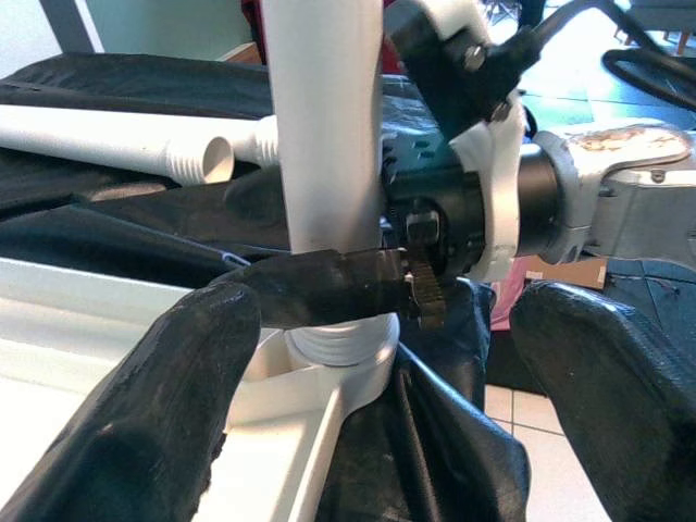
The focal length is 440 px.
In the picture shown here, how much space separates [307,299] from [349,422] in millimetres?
85

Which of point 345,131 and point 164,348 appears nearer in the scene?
point 164,348

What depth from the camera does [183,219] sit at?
1.092ft

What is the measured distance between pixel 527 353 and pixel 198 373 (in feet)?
0.23

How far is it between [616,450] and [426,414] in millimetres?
139

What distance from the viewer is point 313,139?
14.8 centimetres

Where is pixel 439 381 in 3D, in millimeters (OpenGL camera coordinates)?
(41, -57, -209)

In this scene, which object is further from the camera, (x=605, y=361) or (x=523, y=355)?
(x=523, y=355)

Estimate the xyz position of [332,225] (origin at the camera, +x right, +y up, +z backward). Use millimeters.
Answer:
(-8, 13, -163)

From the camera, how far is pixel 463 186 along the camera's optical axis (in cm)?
15.9

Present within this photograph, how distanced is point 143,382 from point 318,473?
0.14m

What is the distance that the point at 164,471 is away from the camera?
0.06 m

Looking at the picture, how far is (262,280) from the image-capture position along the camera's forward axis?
152 millimetres

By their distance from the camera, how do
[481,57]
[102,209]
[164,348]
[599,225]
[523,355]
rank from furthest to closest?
[102,209], [599,225], [481,57], [523,355], [164,348]

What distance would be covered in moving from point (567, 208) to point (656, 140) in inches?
1.75

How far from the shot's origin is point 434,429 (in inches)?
7.80

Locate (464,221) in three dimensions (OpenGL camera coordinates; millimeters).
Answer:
(41, 15, -161)

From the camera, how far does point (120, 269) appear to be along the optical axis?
27.6 centimetres

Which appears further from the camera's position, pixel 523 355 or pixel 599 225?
pixel 599 225

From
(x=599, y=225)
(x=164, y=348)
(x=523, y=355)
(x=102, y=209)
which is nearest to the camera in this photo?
(x=164, y=348)

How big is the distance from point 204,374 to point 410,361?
6.22 inches

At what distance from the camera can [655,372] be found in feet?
0.20

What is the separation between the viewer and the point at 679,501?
6.2 centimetres
